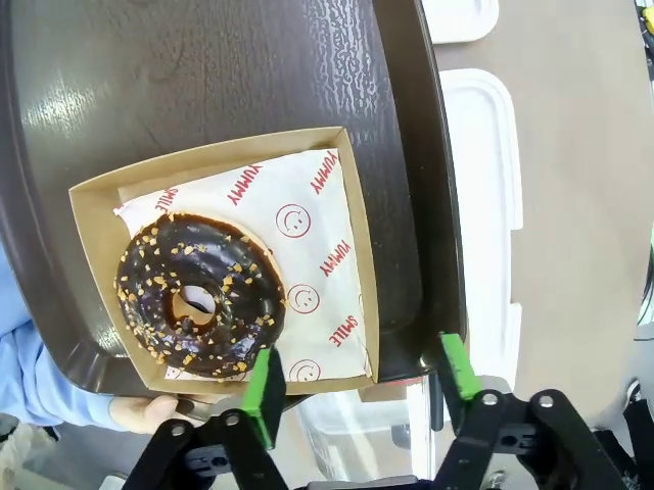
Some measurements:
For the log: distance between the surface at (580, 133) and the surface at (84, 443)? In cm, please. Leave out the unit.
313.7
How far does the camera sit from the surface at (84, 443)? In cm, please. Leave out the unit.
205.6
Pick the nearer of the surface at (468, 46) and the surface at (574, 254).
surface at (468, 46)
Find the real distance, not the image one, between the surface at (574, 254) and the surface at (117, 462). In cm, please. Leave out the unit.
293.9
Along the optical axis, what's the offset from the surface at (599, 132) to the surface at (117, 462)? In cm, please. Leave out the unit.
172.2
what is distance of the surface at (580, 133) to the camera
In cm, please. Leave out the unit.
35.7
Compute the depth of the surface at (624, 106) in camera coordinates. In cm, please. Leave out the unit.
33.6
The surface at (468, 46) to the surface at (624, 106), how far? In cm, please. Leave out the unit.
23.3
